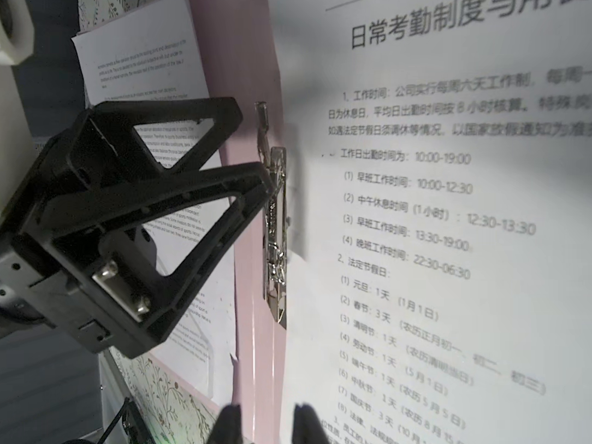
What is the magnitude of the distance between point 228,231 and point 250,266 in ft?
0.35

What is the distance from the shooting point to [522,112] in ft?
0.40

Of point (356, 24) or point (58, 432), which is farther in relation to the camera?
point (58, 432)

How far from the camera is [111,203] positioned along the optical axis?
12.3 centimetres

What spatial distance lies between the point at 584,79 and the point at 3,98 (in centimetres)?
20.5

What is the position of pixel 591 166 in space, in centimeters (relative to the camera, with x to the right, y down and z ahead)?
(8.4, -1.5, 11.2)

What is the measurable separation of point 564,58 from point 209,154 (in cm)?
16.4

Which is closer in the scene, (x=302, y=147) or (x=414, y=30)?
(x=414, y=30)

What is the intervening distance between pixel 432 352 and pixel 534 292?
0.158ft

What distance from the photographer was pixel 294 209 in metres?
0.21

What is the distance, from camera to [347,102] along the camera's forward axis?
0.559 feet

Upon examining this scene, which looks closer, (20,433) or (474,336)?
(474,336)

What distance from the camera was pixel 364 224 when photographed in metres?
0.17

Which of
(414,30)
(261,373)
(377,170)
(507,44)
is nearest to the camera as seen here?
(507,44)

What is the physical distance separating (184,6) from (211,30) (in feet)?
0.12

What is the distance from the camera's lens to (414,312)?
0.16 meters

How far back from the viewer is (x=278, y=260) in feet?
0.72

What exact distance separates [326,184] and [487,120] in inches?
3.06

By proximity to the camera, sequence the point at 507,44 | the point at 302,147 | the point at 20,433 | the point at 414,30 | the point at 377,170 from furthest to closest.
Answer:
the point at 20,433
the point at 302,147
the point at 377,170
the point at 414,30
the point at 507,44

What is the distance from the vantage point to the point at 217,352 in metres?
0.31

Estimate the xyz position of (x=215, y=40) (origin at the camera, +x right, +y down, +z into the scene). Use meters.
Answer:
(-0.057, -0.118, 0.248)

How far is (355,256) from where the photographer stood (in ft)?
0.59

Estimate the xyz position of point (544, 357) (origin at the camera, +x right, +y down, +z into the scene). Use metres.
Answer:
(0.081, 0.041, 0.128)
